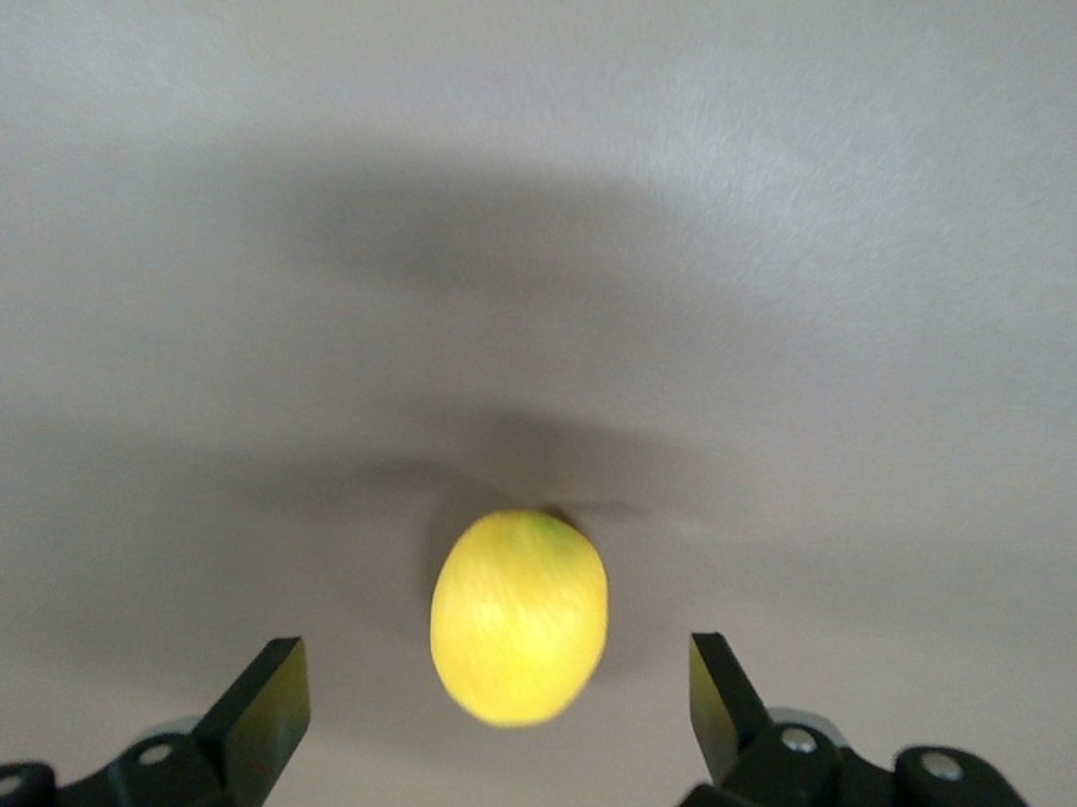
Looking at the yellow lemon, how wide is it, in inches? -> 2.3 inches
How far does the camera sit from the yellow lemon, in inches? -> 7.7 inches
